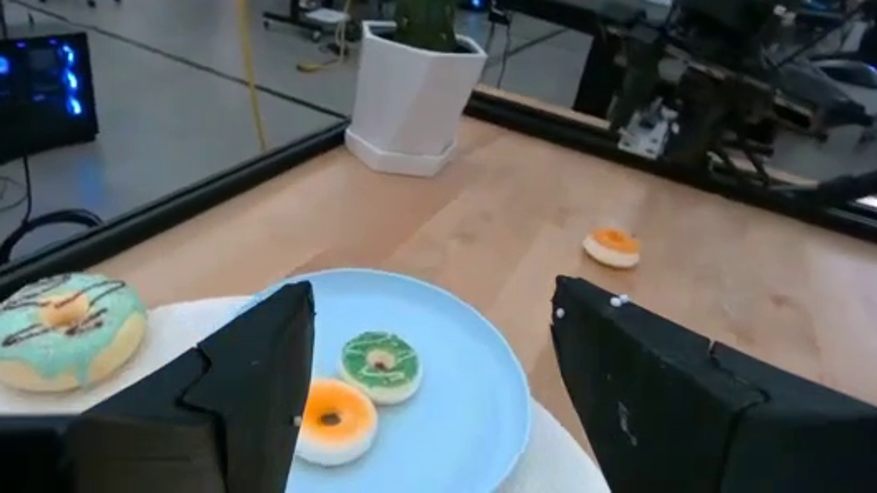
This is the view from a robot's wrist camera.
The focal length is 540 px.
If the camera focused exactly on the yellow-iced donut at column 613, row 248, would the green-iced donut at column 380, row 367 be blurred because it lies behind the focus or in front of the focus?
In front of the focus.
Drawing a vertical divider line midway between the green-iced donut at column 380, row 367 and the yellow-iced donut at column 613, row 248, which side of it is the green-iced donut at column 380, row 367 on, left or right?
Left.
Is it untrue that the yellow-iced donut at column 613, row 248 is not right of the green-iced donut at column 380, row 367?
Yes.
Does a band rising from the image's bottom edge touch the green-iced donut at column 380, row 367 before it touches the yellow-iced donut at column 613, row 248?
Yes.
